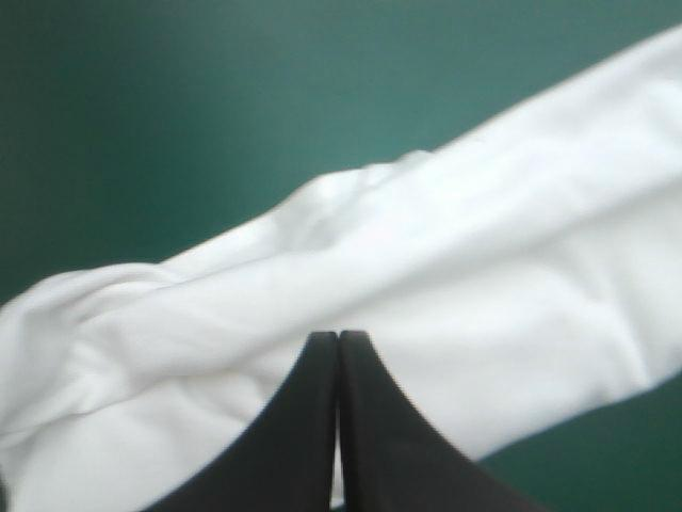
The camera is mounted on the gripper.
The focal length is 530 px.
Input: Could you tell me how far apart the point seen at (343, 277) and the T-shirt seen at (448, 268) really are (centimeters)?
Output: 5.0 cm
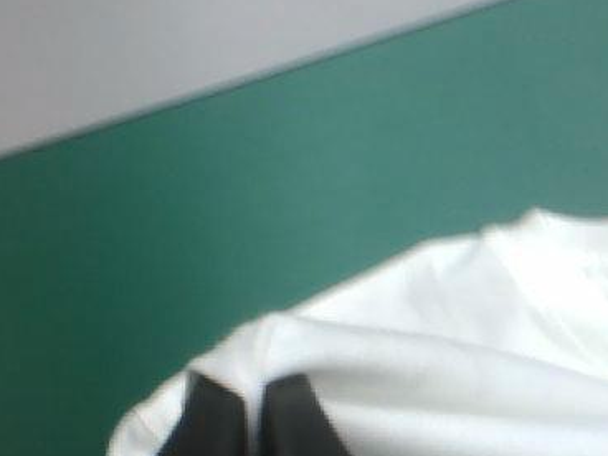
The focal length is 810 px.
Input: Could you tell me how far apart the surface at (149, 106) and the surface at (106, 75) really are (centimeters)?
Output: 3.5 cm
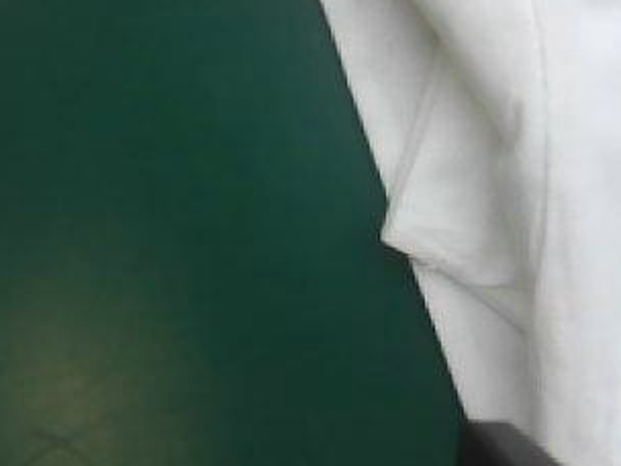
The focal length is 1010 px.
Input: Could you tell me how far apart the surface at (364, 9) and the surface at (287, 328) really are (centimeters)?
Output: 8.8 cm
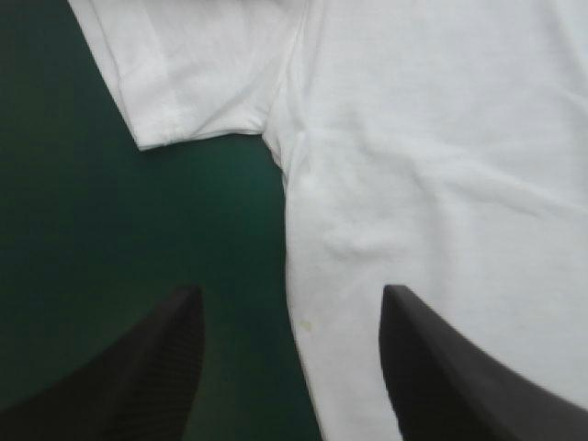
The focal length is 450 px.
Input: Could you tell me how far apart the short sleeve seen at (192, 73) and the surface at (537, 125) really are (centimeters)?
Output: 17.5 cm
